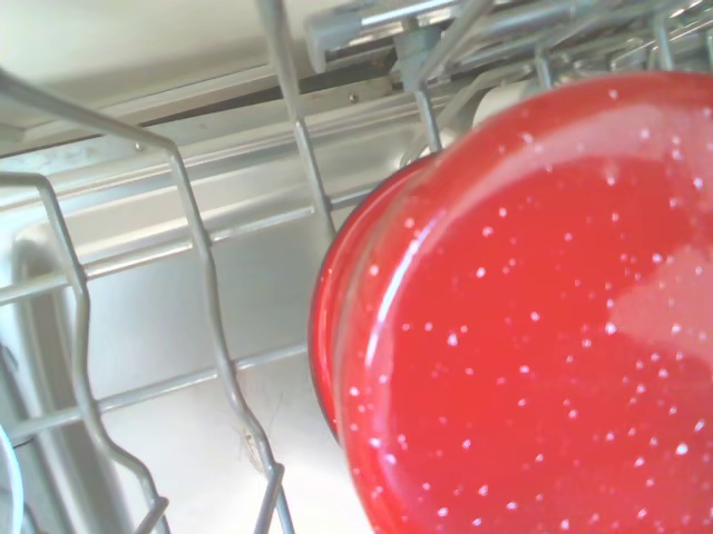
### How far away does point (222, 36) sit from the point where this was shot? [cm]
46.2 cm

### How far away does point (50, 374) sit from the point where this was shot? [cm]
40.8 cm

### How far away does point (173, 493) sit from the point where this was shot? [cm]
46.2 cm

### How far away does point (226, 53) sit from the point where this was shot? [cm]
50.5 cm

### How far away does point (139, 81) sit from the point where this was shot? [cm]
51.4 cm

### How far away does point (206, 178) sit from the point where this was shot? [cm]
44.3 cm

